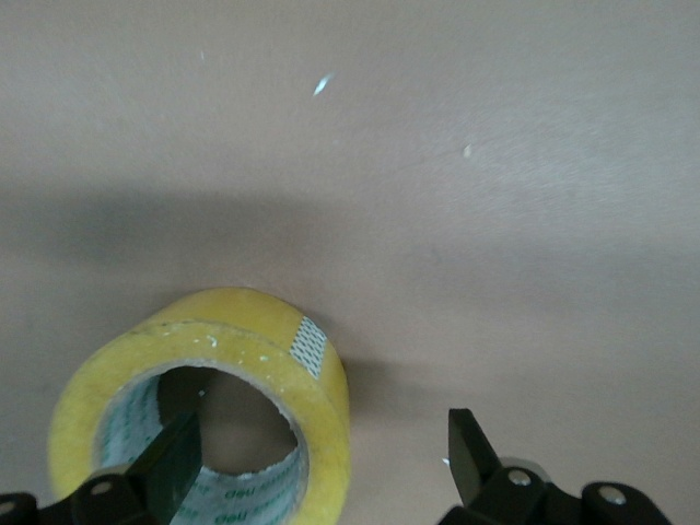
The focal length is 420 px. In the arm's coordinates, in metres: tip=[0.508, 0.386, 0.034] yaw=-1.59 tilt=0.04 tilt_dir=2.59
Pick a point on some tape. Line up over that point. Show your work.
Tape: pixel (242, 333)
Spot straight below the gripper: (324, 418)
Error right in the image ≈ -0.025 m
Error up in the image ≈ 0.041 m
Image right, in the arm's axes = (cos(yaw), sin(yaw)) = (cos(-1.59), sin(-1.59)) = (-0.019, -1.000)
Image up, in the arm's axes = (-sin(yaw), cos(yaw)) = (1.000, -0.019)
Move = error right × image right + error up × image up = -0.025 × (-0.019, -1.000) + 0.041 × (1.000, -0.019) = (0.041, 0.024) m
New position = tip + move = (0.508, 0.386) + (0.041, 0.024) = (0.549, 0.410) m
Distance to move = √(0.041² + 0.024²) = 0.048 m
Already lined up (within 0.02 m)? 0.048 ≥ 0.02, so no
